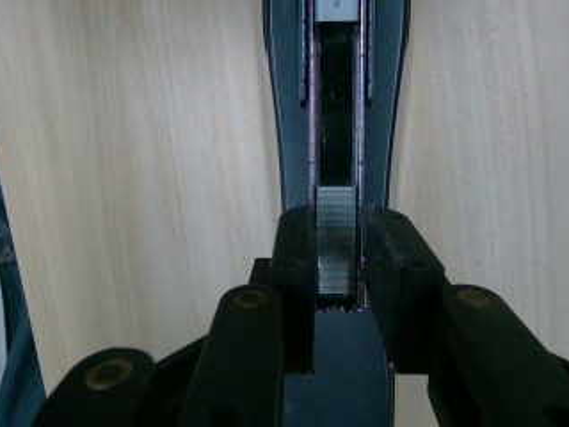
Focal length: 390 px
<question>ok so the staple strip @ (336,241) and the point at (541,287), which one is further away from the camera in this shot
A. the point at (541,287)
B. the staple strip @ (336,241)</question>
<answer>A</answer>
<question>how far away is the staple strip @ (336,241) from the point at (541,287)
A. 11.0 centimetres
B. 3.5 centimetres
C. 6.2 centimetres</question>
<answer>A</answer>
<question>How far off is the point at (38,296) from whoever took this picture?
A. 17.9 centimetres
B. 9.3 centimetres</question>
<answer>A</answer>
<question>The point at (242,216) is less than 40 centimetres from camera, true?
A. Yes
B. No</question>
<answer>A</answer>
